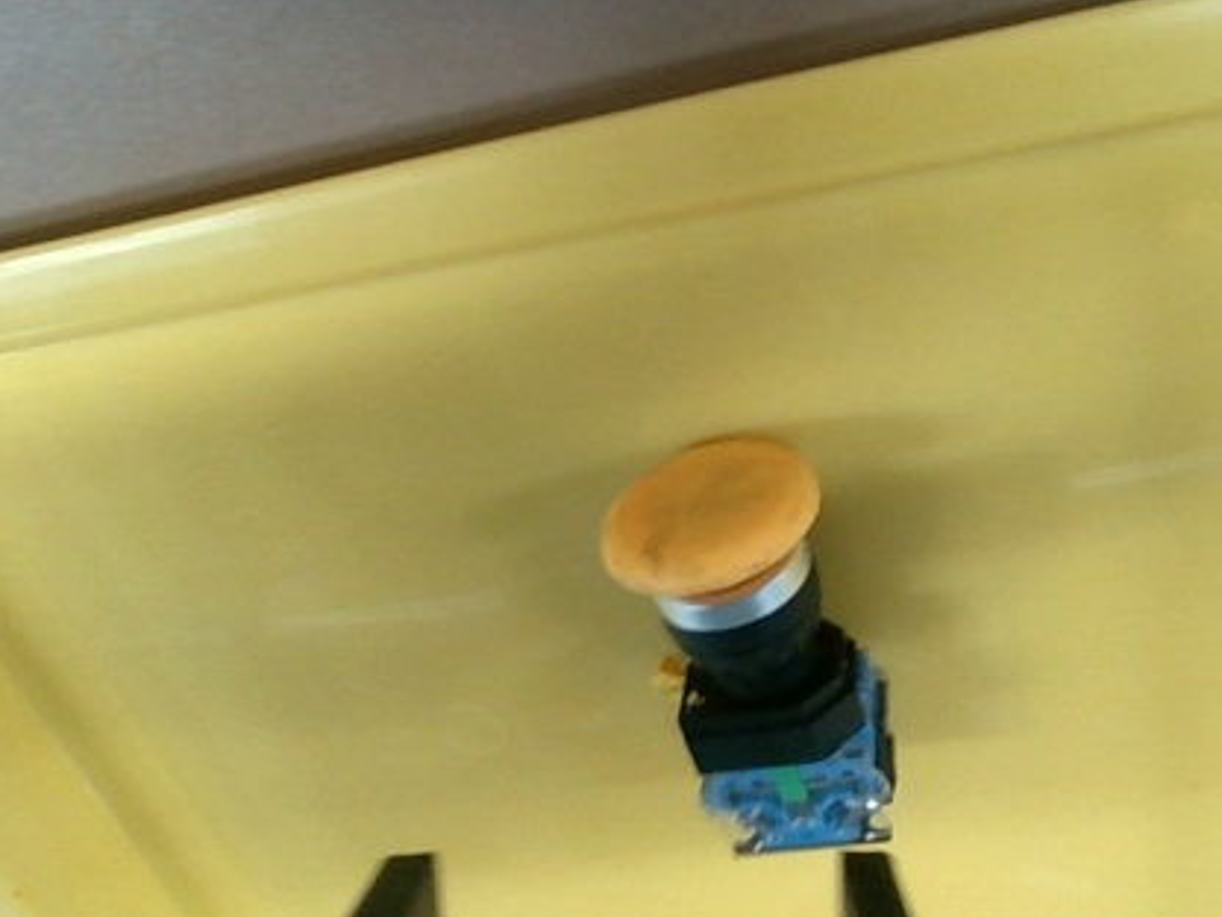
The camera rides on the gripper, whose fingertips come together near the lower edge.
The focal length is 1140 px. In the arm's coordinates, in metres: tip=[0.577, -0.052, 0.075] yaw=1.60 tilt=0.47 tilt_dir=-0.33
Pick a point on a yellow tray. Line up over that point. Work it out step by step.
Yellow tray: pixel (186, 589)
Where the gripper would land: (698, 676)
Gap right in the image: about -0.122 m
Gap up in the image: about -0.015 m, after correcting for the viewing angle (in raw pixels, the point is above the landing spot)
Image right, in the arm's axes = (cos(yaw), sin(yaw)) = (cos(1.60), sin(1.60)) = (-0.029, 1.000)
Image up, in the arm's axes = (-sin(yaw), cos(yaw)) = (-1.000, -0.029)
Move = gap right * image right + gap up * image up = -0.122 * (-0.029, 1.000) + (-0.015) * (-1.000, -0.029) = (0.019, -0.122) m
New position = tip + move = (0.577, -0.052) + (0.019, -0.122) = (0.596, -0.174) m
Distance to move = sqrt(0.019^2 + (-0.122)^2) = 0.123 m
Lined up before the move (within 0.02 m)? 0.123 >= 0.02, so no
